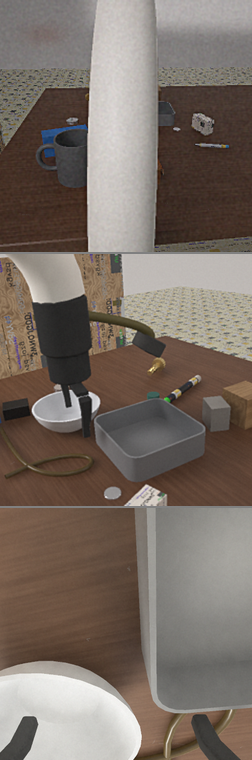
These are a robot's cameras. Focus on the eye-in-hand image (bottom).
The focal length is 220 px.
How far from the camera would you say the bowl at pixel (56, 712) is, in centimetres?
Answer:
The bowl at pixel (56, 712) appears at a camera distance of 16.3 centimetres.
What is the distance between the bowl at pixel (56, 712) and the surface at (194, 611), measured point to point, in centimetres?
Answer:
The distance of the bowl at pixel (56, 712) from the surface at (194, 611) is about 11.8 centimetres.
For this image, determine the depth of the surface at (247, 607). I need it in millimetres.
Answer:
The depth of the surface at (247, 607) is 128 millimetres.
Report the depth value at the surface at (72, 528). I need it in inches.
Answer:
Measured from the camera, the surface at (72, 528) is 4.0 inches away.
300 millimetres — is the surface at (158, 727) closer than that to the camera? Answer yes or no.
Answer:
Yes
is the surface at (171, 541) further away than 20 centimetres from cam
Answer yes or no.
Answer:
No
